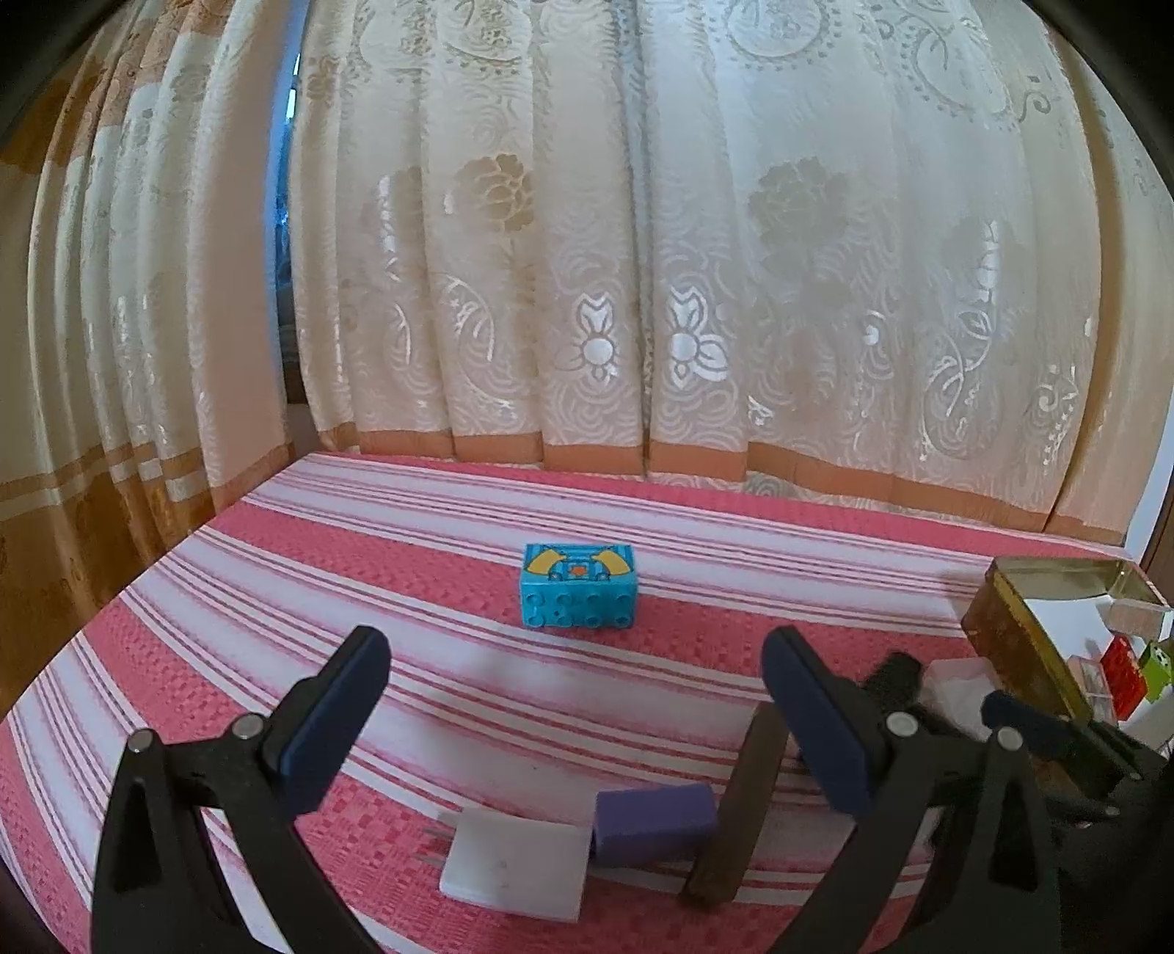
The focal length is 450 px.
Prompt: Pulled directly away from the camera, would the white charger plug lead the way ahead of the blue toy brick at [578, 586]? Format: JSON
Response: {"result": "no"}

Prompt: In a Cartesian frame with y pointing up over the image, would subtracting the y of the brown bar from the y of the blue toy brick at [578, 586] give a positive or negative number? Format: JSON
Response: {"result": "positive"}

Prompt: If a radar at the camera scanned the scene, which of the brown bar or the blue toy brick at [578, 586] would give the longer echo delay? Format: JSON
Response: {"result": "the blue toy brick"}

Prompt: If the white charger plug started tipping sideways toward the brown bar, which side of the white charger plug, right or left as the camera sees it, would need a brace? Format: JSON
Response: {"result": "right"}

Prompt: Between the brown bar and the white charger plug, which has the larger pixel column number, counting from the image's left edge: the white charger plug or the brown bar? Format: JSON
Response: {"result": "the brown bar"}

